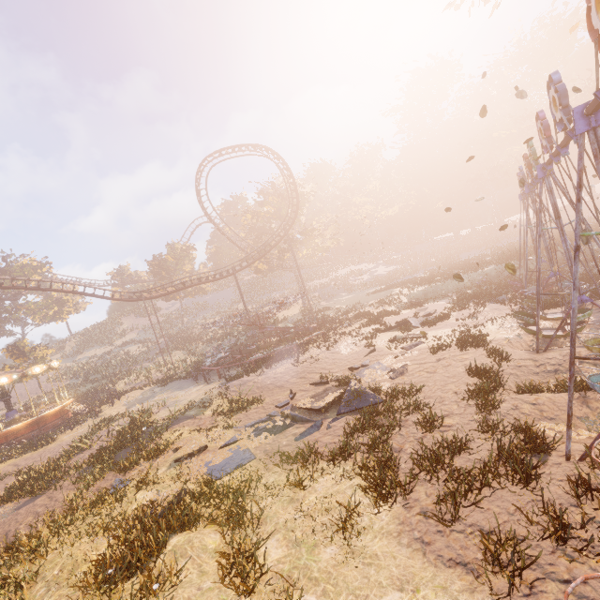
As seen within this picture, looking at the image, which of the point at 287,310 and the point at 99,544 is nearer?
the point at 99,544

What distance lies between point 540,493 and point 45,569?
10.2 metres

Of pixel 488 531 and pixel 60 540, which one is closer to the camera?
pixel 488 531

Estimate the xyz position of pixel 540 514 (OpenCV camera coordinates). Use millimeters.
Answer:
(3986, 3551, 4973)

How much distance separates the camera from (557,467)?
19.1 feet

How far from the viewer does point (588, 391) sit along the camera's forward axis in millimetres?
7535

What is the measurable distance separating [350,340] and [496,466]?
48.1ft

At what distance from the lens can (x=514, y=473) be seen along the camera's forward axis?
19.5ft

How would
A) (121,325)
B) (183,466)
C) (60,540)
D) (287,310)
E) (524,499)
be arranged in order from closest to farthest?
(524,499) < (60,540) < (183,466) < (287,310) < (121,325)

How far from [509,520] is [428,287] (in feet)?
86.0

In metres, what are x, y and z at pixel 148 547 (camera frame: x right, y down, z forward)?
(-3.28, 5.37, 6.50)

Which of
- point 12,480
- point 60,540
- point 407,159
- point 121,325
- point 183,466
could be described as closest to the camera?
point 60,540

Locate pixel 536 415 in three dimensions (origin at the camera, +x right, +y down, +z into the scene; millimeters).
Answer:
(6140, 3003, 7781)

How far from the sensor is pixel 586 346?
8570 millimetres

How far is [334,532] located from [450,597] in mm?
2024

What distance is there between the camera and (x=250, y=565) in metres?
5.85

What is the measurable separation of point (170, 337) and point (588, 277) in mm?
52611

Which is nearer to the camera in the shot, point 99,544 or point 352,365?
point 99,544

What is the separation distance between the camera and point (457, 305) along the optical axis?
21.9 metres

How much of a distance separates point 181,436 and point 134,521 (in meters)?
5.18

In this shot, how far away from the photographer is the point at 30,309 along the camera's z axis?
48.3 metres

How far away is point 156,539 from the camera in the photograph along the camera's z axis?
6719 mm

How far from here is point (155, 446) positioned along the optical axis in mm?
11883
